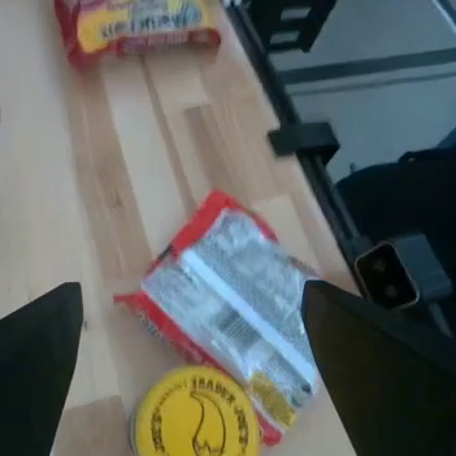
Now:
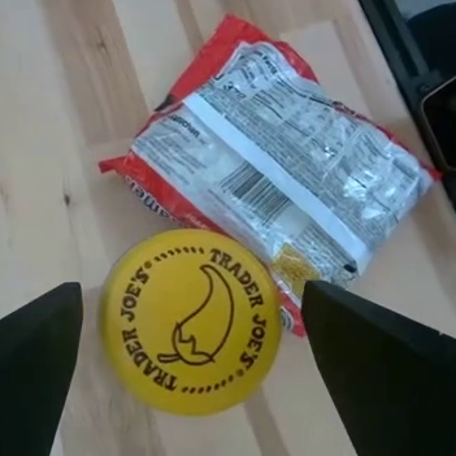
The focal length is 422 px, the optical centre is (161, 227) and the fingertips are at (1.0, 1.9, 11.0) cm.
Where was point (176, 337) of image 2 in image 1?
[195, 446]
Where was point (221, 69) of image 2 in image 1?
[209, 229]
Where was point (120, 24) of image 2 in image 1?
[132, 188]
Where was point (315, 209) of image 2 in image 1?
[278, 343]
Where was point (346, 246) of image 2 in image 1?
[302, 372]
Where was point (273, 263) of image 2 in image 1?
[247, 383]
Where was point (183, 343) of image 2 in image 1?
[201, 449]
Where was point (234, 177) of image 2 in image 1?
[218, 315]
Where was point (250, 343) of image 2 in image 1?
[238, 447]
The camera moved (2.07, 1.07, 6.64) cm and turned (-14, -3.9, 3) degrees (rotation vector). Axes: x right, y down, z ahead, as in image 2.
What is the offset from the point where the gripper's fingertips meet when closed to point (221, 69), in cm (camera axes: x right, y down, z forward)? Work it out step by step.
Match in image 1: (209, 229)
Lens distortion: small
Without the rotation = (209, 229) rotated by (14, 3.9, -3) degrees = (238, 120)
Shift in y = 120 - 69 = 51 px
Pixels from centre = 120 - 227 = -107 px
Depth = (focal length · move down - pixels from centre · move ahead) / shift = (422 · 1.07 - (-107) · 6.64) / 51 = (451.54 - (-710.48)) / 51 = 1162.02 / 51 = 22.8 cm
Right of the camera = (x - centre x) · depth / focal length = (221 - 161) · 22.8 / 422 = 3.2 cm
Down from the camera = (y - centre y) · depth / focal length = (69 - 227) · 22.8 / 422 = -8.5 cm
Offset = (right, down, depth) - fingertips = (3.2, -8.5, 22.8) - (1.0, 1.9, 11.0) = (2.2, -10.4, 11.8) cm
Is that point where the fingertips would close? no
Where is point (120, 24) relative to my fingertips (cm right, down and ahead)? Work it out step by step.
Match in image 1: (132, 188)
Lens distortion: small
Without the rotation = (132, 188) rotated by (14, 3.9, -3) degrees = (155, 81)
Shift in y = 81 - 24 = 57 px
Pixels from centre = 81 - 227 = -146 px
Depth = (focal length · move down - pixels from centre · move ahead) / shift = (422 · 1.07 - (-146) · 6.64) / 57 = (451.54 - (-969.44)) / 57 = 1420.98 / 57 = 24.9 cm
Right of the camera = (x - centre x) · depth / focal length = (120 - 161) · 24.9 / 422 = -2.4 cm
Down from the camera = (y - centre y) · depth / focal length = (24 - 227) · 24.9 / 422 = -12.0 cm
Offset = (right, down, depth) - fingertips = (-2.4, -12.0, 24.9) - (1.0, 1.9, 11.0) = (-3.4, -13.9, 13.9) cm
Is that point where the fingertips would close? no
